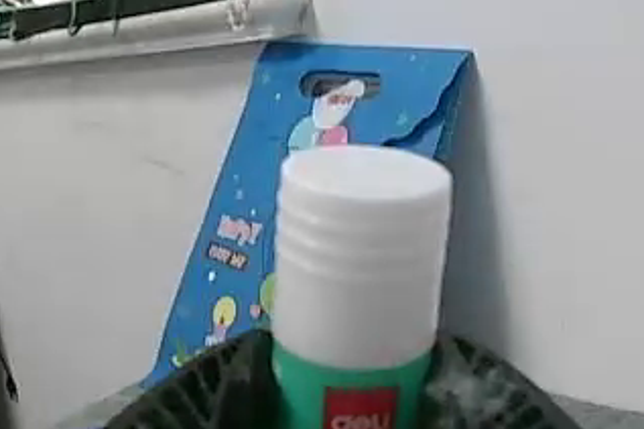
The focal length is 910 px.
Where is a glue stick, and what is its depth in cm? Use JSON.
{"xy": [360, 210], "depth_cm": 10.8}
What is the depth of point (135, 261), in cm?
84.7
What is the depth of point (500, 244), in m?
0.567
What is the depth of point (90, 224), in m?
0.884
